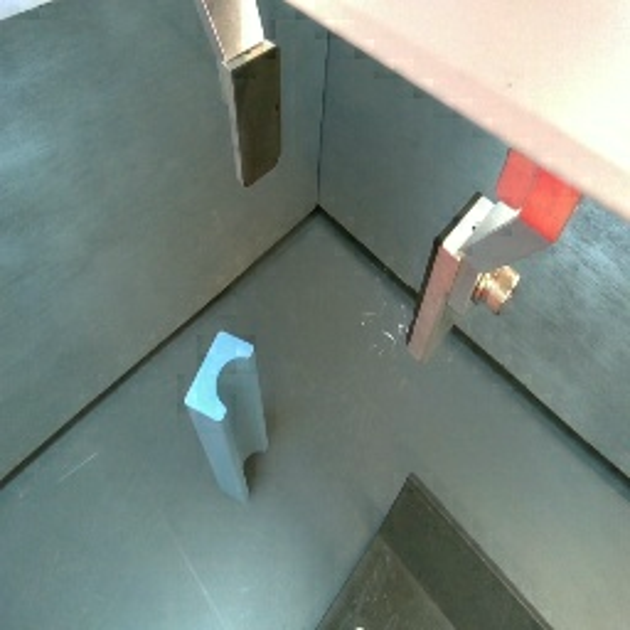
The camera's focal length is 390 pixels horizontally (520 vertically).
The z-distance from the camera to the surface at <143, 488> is 28 centimetres.
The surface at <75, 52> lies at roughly 28 centimetres from the camera.
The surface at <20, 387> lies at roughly 28 centimetres from the camera.
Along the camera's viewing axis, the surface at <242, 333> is 34 centimetres out.
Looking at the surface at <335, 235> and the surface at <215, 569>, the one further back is the surface at <335, 235>.
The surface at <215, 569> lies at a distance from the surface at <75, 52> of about 30 centimetres.
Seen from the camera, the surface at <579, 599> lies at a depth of 25 centimetres.
